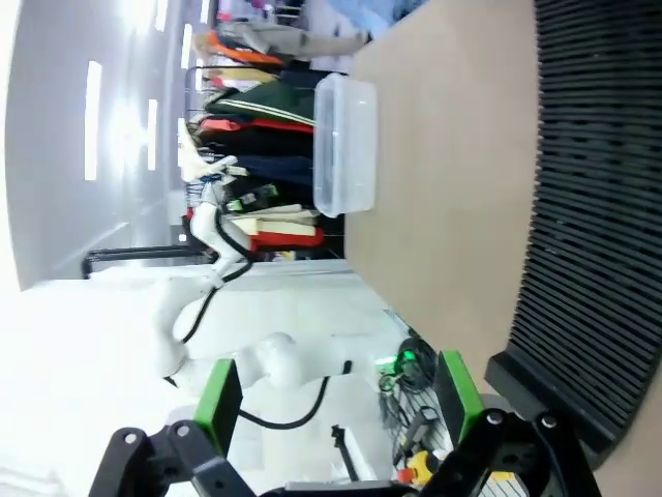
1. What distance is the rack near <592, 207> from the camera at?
0.26 meters
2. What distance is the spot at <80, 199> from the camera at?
2.66 meters
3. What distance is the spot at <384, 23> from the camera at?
1.76 meters
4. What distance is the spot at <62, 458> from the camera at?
2.02 meters
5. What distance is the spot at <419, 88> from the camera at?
0.60 meters
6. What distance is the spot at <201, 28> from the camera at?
6.23 meters
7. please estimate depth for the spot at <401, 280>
0.73 meters
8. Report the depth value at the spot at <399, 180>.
0.72 meters
